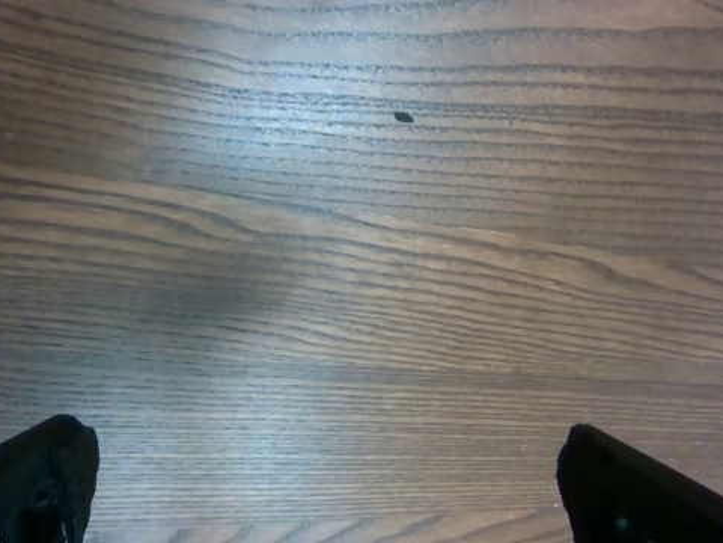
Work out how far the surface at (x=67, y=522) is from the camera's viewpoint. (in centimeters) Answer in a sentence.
Its depth is about 8.5 centimeters.
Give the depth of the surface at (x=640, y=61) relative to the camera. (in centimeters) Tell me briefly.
Maybe 23.9 centimeters.
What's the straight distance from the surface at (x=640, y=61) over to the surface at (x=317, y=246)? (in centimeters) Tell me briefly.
17.7 centimeters or so.
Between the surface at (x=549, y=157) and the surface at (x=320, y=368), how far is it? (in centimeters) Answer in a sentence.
I'd say 14.7 centimeters.
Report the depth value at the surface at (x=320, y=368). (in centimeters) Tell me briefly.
22.9 centimeters or so.
